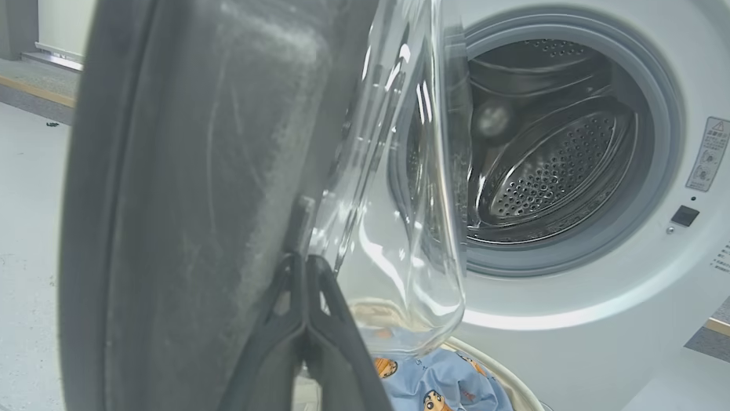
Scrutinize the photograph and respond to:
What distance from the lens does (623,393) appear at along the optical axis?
23.06 inches

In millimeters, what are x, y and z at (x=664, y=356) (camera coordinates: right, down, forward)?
(400, 203, 551)

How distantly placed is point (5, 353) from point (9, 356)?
0.01 metres

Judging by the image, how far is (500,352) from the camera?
60.3 centimetres

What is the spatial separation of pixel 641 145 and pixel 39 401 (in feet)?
2.82

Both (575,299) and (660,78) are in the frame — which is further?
(575,299)

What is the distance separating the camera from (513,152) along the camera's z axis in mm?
860

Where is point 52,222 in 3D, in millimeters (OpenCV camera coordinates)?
(-742, 38, 828)

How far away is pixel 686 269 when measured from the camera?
19.97 inches

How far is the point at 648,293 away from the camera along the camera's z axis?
529 millimetres

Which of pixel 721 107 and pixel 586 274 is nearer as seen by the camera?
pixel 721 107

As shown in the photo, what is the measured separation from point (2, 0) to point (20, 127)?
0.57 m

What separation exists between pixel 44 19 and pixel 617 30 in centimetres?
205.4

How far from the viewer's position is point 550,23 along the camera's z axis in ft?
1.51

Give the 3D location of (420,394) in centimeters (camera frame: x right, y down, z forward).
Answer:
(6.8, 23.4, 48.2)

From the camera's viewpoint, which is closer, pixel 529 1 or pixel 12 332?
pixel 529 1

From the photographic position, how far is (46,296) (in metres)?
0.64

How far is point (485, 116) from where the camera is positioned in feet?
2.81

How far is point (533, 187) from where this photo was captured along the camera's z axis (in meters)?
0.86

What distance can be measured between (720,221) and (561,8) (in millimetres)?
309

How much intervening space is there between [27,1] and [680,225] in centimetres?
214.5
